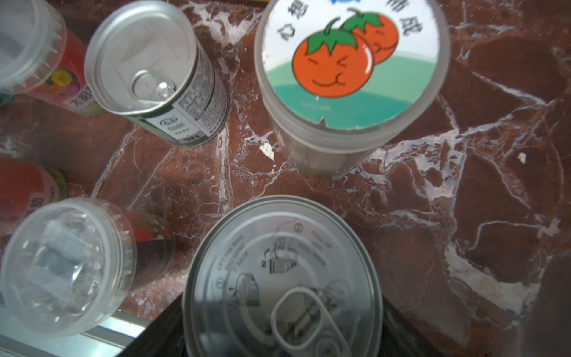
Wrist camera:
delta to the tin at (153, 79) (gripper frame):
8.1 cm left, 8.4 cm up and 7.8 cm forward
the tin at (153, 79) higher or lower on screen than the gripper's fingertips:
higher
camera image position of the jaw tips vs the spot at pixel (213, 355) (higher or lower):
higher
